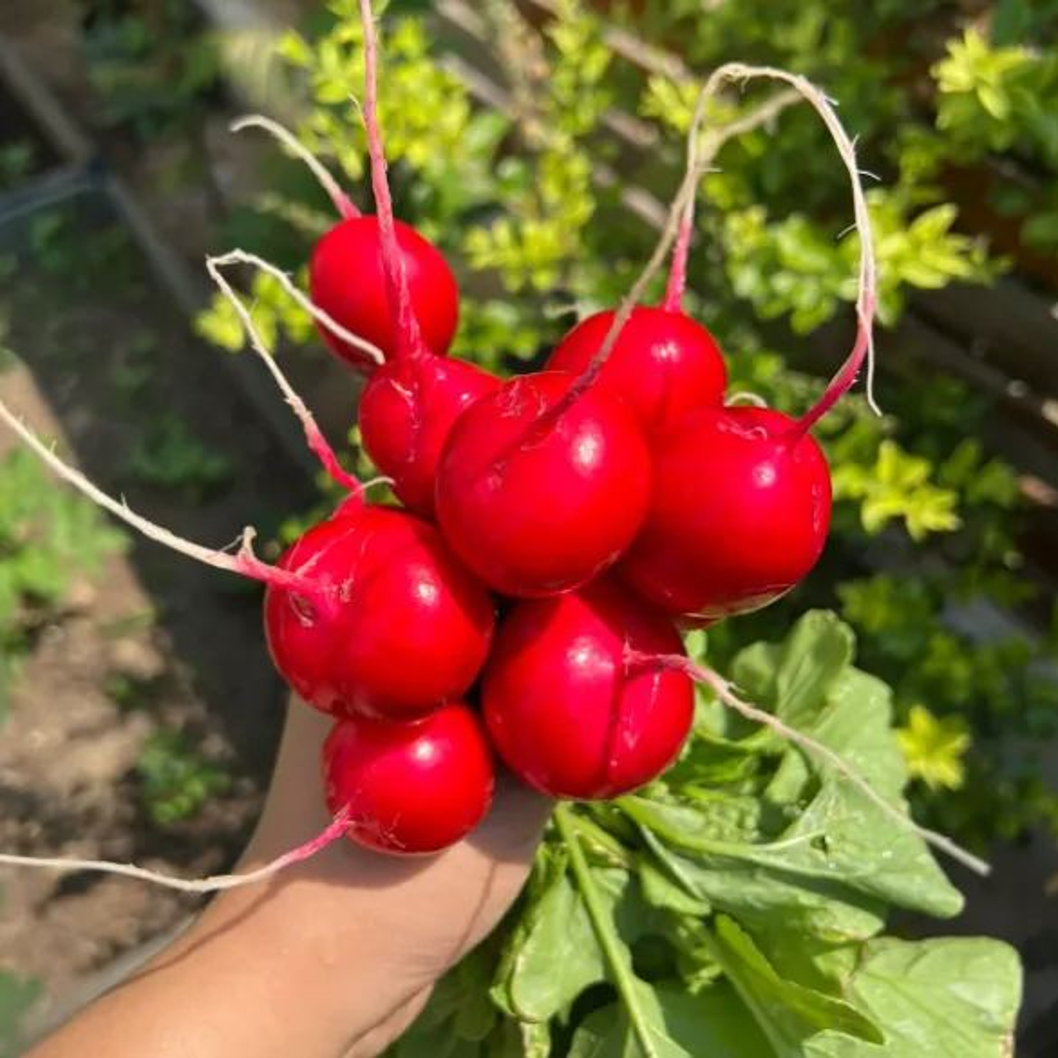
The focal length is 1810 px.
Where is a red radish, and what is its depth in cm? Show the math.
Location: (378, 617)
Opposite edges: (270, 586), (485, 655)
Size in the image = sqrt((485 - 270)^2 + (655 - 586)^2) = 226 px
Actual size: about 3.7 cm
Depth = focal length * actual size / size in the image = 1810 * 3.7 / 226 = 29.6 cm
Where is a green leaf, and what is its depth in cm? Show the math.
Location: (934, 999)
Opposite edges: (812, 1040), (1020, 986)
Size in the image = sqrt((1020 - 812)^2 + (1040 - 986)^2) = 215 px
Actual size: about 4.3 cm
Depth = focal length * actual size / size in the image = 1810 * 4.3 / 215 = 36.2 cm
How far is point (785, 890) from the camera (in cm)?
35.4
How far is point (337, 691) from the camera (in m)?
0.297
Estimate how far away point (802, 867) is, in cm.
35.4
